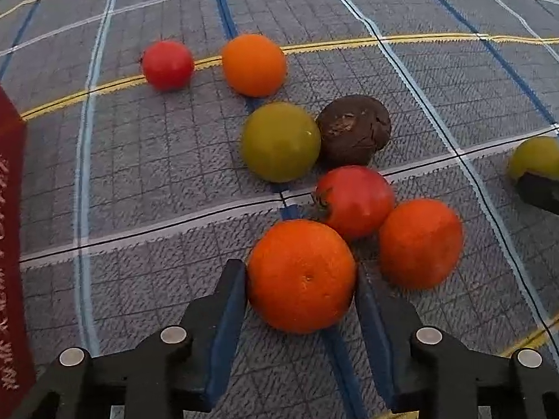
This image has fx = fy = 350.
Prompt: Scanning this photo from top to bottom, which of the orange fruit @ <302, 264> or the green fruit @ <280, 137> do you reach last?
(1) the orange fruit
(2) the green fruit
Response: 1

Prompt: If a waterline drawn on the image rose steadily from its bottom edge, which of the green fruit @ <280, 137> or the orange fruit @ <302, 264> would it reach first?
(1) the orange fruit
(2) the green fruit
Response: 1

